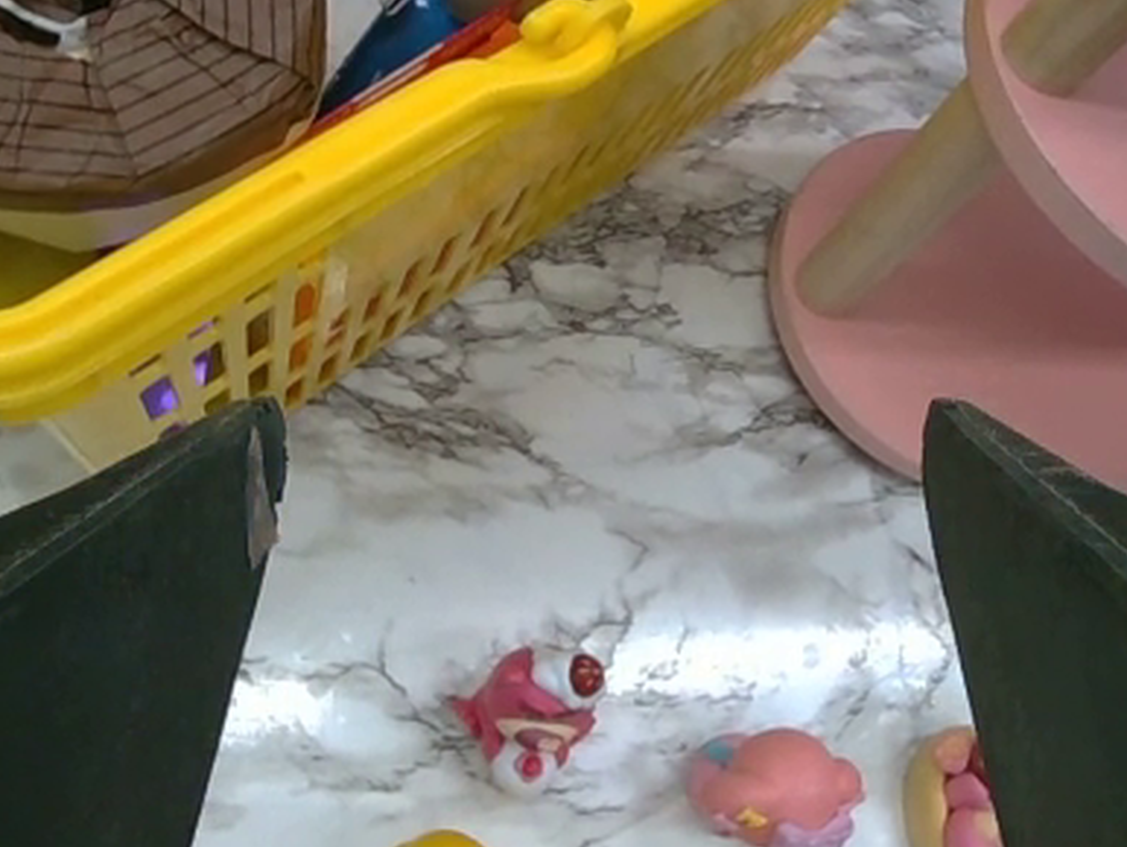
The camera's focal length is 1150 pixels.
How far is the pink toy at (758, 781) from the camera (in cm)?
39.4
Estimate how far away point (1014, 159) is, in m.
0.357
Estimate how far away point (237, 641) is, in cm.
13.6
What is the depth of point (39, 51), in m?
0.240
